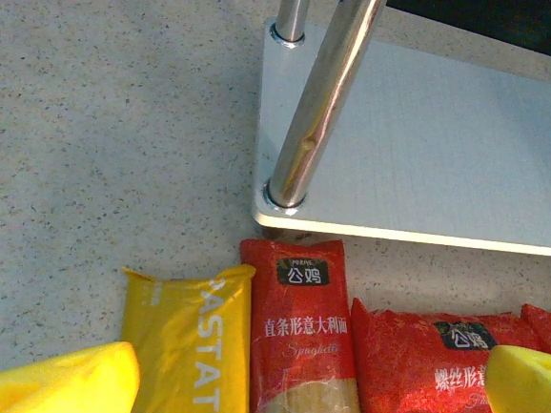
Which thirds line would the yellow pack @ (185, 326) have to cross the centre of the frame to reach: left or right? Right
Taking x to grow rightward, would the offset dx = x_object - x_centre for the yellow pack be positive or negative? Negative
